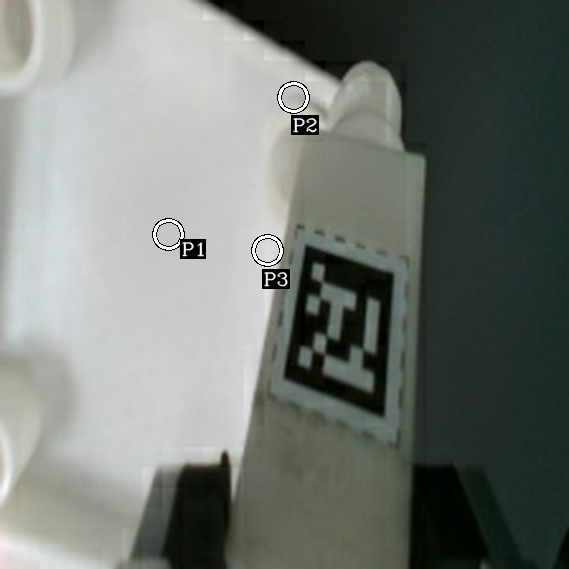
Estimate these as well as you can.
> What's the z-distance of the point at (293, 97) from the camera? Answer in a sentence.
Its depth is about 18.1 centimeters.
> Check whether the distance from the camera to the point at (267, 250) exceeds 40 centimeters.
nope
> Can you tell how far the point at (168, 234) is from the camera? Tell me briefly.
Estimated at 18.9 centimeters.
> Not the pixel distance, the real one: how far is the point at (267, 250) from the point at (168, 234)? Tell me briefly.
Roughly 4.7 centimeters in a straight line.
